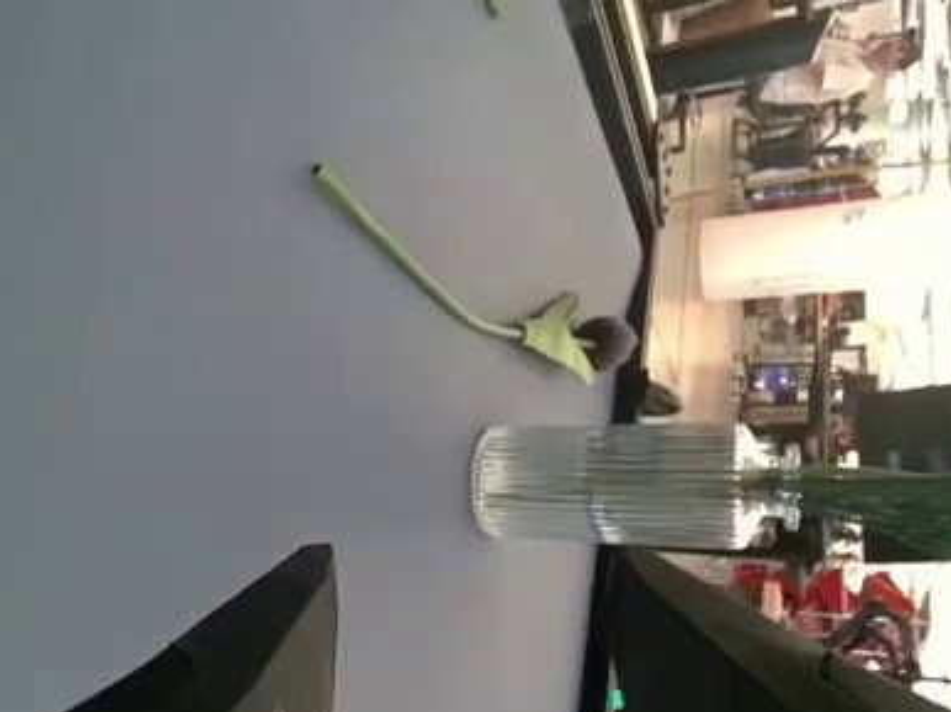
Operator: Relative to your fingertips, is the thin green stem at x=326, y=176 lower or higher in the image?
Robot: Higher.
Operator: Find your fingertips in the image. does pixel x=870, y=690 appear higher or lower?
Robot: Lower.
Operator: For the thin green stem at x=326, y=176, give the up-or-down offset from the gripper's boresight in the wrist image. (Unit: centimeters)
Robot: Up 4.8 cm.
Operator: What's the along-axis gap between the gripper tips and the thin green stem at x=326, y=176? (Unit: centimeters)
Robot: 16.9 cm.
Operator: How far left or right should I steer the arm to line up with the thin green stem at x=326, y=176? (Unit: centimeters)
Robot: Left 3.4 cm.
